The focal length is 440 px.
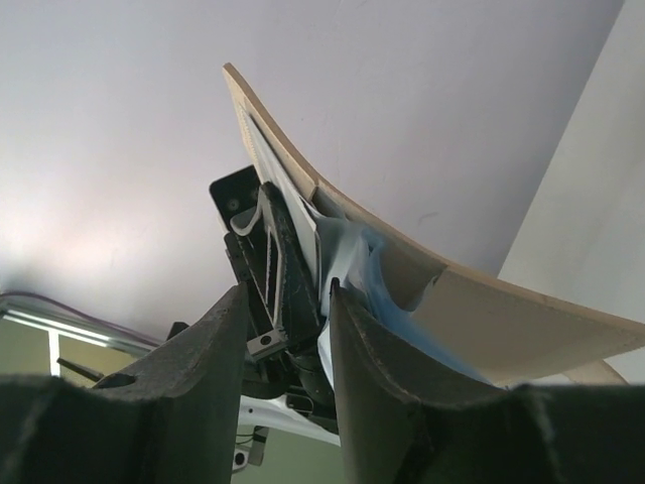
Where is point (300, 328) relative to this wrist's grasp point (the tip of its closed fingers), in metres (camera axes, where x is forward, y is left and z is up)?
(0.057, -0.001, -0.024)

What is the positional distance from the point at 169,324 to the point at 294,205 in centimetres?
81.0

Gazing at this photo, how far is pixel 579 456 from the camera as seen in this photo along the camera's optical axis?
0.101 ft

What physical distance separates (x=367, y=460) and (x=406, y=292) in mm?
67

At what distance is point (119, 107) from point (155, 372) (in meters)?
0.745

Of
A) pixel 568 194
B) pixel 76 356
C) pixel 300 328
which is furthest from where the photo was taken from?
pixel 76 356

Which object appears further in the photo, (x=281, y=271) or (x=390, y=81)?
(x=390, y=81)

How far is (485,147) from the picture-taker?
26.40 inches

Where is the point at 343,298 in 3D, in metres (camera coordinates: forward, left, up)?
(0.126, -0.006, -0.016)

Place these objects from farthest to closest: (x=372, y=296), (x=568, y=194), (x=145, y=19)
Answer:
(x=145, y=19)
(x=568, y=194)
(x=372, y=296)

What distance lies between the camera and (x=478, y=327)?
14.2 centimetres

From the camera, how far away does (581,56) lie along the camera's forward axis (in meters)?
0.606

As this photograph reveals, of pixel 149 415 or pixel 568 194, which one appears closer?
pixel 149 415

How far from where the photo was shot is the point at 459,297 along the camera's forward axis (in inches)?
5.28

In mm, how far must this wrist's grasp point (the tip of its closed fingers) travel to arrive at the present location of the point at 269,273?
62

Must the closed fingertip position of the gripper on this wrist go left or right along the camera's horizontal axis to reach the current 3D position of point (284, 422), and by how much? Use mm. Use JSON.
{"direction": "left", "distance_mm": 32}

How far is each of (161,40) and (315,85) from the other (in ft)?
0.818

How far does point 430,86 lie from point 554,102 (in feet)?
0.569

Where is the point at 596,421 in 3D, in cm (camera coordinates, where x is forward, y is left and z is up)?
(3.2, -2.0, -1.3)

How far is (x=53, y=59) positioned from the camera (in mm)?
681

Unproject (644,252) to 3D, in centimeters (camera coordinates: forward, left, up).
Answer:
(38.6, -27.3, -0.9)

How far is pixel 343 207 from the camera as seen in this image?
0.133 metres

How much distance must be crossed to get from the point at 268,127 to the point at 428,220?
0.620m

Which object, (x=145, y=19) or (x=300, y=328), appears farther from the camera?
(x=145, y=19)

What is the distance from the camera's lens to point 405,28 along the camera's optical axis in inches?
24.27

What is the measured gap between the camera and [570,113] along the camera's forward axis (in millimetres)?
635

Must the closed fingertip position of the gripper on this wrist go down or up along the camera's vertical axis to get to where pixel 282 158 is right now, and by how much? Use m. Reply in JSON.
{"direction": "up", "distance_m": 0.044}
